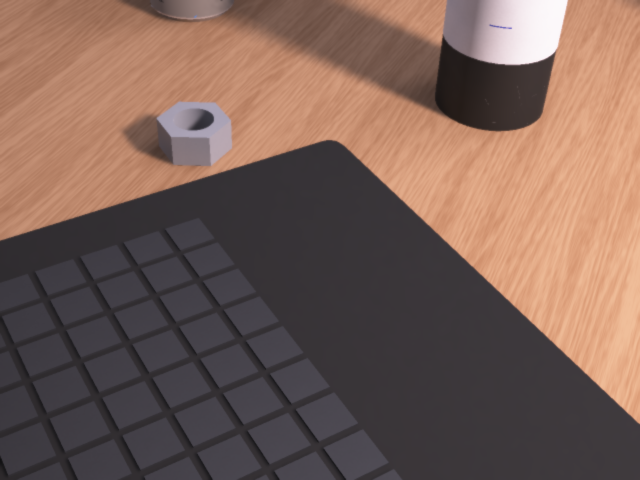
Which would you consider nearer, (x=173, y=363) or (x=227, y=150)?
(x=173, y=363)

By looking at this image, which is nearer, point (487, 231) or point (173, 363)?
point (173, 363)

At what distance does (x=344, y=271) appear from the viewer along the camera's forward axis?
0.382 meters

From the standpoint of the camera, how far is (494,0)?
1.457 ft

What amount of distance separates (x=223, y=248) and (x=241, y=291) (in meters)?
0.029

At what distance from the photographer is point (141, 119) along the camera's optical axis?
1.598ft

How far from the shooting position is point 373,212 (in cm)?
41.3

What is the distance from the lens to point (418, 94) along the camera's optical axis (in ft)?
1.691

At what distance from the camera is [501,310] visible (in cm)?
36.8

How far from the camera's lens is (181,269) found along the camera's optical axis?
0.379 metres

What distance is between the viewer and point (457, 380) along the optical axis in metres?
0.339

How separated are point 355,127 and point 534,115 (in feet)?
0.316

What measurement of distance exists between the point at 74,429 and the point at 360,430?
0.098 m

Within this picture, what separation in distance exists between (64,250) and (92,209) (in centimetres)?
4.5

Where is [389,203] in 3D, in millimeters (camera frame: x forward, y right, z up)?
(419, 32, 17)

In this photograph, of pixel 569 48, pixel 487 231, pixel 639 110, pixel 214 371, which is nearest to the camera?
pixel 214 371

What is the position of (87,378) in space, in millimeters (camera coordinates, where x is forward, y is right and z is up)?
(334, -84, -50)
